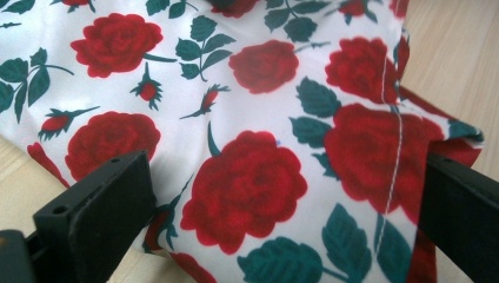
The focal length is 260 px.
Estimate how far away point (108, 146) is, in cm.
9.8
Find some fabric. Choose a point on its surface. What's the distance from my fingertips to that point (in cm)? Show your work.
Where the fingertips would meet: at (271, 158), depth ≈ 11.4 cm
Fabric: at (253, 147), depth ≈ 8.6 cm
Ahead = object depth − fingertip depth = 8.6 − 11.4 = -2.8 cm
Right of the fingertips ≈ -0.8 cm
Down from the fingertips ≈ -0.5 cm
Straight-line distance = √(ahead² + right² + down²) = √((-2.8)² + (-0.8)² + (-0.5)²) = 3.0 cm
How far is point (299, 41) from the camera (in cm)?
11.8
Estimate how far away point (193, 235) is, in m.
0.08
